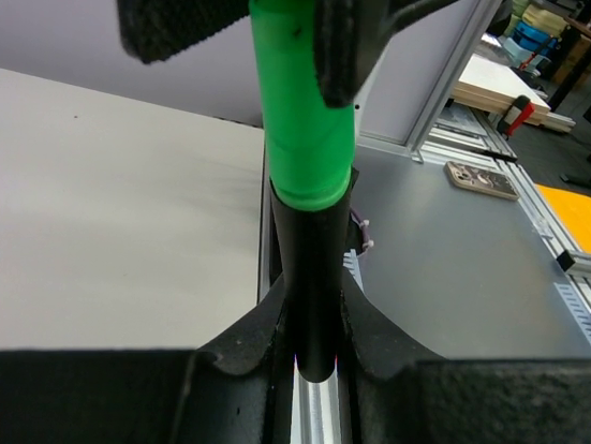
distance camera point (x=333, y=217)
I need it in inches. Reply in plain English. Along the camera's viewing axis, point (x=333, y=217) is 3.2 in out.
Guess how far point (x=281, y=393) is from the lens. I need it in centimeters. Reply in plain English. The distance between the lens and point (x=281, y=393) is 8.0 cm.
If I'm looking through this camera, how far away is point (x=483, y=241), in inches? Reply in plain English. Point (x=483, y=241) appears at a camera distance of 26.3 in.
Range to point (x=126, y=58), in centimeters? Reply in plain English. Point (x=126, y=58) has a depth from the camera of 71.0 cm.
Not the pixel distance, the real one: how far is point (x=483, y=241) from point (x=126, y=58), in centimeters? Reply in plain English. Straight-line distance, point (x=483, y=241) to point (x=126, y=58): 66.2 cm.
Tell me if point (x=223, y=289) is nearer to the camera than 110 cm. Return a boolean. true
